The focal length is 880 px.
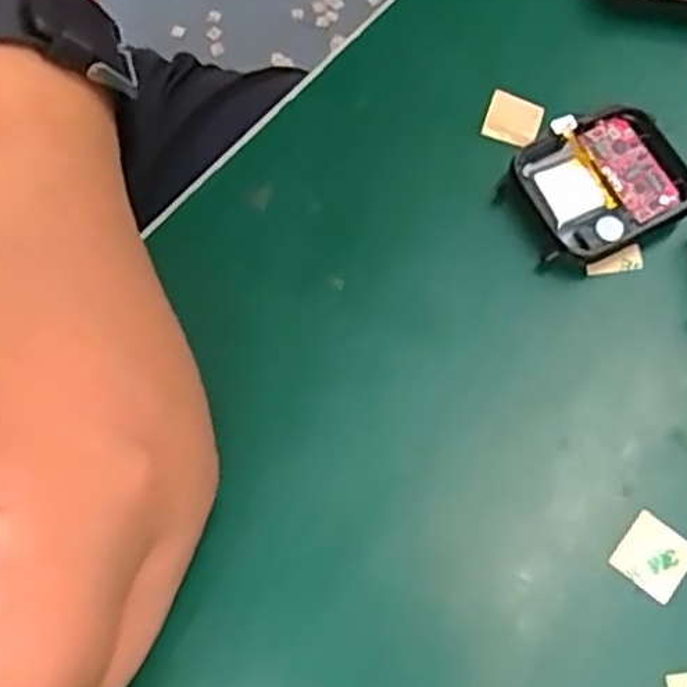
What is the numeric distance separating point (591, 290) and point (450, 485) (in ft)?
0.209

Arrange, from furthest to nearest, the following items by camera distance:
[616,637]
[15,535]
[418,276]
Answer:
[418,276] → [616,637] → [15,535]

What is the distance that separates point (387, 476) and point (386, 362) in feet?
0.093

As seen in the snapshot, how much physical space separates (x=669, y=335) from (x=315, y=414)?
9.3 centimetres

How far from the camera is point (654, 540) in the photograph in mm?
209

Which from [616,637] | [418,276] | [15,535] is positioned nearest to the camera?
[15,535]

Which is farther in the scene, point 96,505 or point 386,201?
point 386,201

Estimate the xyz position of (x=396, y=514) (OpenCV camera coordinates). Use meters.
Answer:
(0.013, 0.040, 0.216)

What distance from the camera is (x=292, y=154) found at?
0.247 meters

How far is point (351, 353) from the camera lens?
228 millimetres

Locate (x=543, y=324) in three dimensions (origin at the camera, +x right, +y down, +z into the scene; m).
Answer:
(0.052, -0.006, 0.227)

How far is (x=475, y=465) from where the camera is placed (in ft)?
0.713

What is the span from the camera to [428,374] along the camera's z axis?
8.86 inches

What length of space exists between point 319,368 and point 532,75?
107 mm

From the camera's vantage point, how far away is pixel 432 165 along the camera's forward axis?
245mm

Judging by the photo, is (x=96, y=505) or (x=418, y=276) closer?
(x=96, y=505)

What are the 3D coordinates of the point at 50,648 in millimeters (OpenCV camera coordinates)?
(-47, 49, 154)

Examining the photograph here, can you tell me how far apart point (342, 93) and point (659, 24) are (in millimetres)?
99

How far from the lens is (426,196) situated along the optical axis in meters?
0.241

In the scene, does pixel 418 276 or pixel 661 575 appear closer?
pixel 661 575

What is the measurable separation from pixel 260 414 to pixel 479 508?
5.8cm

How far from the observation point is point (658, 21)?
0.253 metres

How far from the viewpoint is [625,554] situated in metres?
0.208
